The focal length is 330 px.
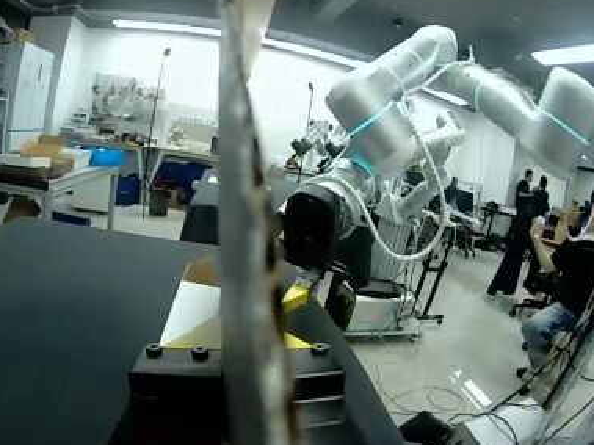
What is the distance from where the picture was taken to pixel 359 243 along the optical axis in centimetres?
133.3

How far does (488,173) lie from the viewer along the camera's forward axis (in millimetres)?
5019

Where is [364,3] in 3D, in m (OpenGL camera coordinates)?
(1.086, 2.991, -3.825)

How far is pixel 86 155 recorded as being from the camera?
1542 millimetres

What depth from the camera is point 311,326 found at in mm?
492

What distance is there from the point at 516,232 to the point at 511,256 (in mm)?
260

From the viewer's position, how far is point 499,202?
4989 millimetres

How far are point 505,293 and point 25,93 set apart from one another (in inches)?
220.56

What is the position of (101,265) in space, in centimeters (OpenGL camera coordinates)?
(-34.3, -8.3, -50.9)

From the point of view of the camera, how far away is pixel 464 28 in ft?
12.311

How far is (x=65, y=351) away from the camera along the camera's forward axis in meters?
0.282

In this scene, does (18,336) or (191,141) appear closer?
(18,336)

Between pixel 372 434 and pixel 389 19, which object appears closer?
pixel 372 434

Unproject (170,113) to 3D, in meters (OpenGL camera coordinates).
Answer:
(-1.775, 1.558, -4.264)

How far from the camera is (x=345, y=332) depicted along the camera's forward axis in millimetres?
1751

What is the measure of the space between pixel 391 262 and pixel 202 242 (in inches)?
50.93

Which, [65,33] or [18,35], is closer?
[18,35]

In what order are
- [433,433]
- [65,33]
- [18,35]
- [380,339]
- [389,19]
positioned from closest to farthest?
1. [433,433]
2. [380,339]
3. [18,35]
4. [65,33]
5. [389,19]

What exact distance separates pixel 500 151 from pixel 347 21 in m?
3.347

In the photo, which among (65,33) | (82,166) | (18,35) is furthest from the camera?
(65,33)

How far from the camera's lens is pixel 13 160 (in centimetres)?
97.8

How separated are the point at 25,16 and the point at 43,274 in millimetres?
5035

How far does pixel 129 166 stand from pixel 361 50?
12.082 ft
